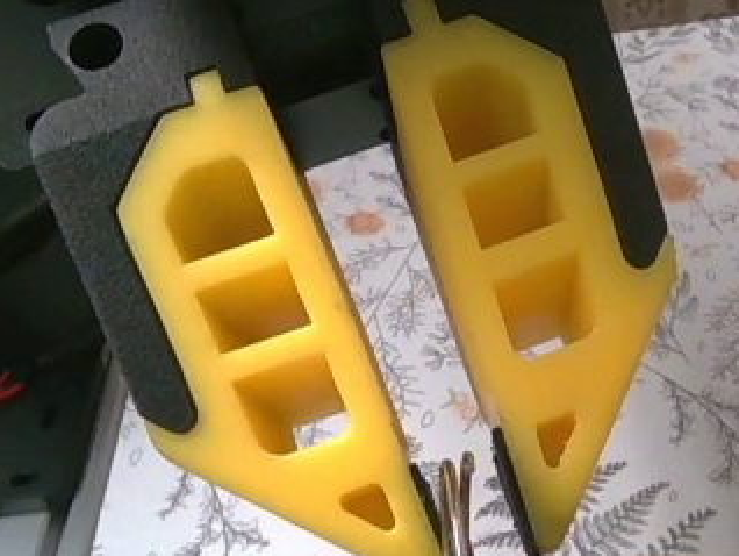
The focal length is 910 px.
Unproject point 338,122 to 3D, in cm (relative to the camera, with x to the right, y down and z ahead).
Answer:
(-0.5, -2.6, 15.2)

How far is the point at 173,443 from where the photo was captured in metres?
0.103

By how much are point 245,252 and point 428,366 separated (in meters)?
0.303

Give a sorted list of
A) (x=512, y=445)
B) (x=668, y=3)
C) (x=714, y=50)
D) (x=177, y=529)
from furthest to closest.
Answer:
(x=668, y=3) → (x=714, y=50) → (x=177, y=529) → (x=512, y=445)

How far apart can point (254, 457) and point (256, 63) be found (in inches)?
2.41

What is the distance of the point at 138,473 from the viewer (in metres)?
0.382

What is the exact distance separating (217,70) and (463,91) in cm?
2.8

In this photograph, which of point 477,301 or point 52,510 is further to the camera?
point 52,510

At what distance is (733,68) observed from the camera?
55.2 cm

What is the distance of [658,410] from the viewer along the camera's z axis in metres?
0.358

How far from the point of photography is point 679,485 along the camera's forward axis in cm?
32.9

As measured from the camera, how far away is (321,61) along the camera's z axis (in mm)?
142

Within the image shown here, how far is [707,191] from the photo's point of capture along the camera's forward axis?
1.510 ft

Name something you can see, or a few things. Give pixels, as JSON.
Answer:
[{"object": "small thin metal split ring", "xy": [454, 501]}]

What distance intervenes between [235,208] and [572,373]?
0.044 metres

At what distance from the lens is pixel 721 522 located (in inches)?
12.37

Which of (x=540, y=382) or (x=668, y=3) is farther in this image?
(x=668, y=3)

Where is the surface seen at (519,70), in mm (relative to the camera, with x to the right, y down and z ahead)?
(17, -24, 103)
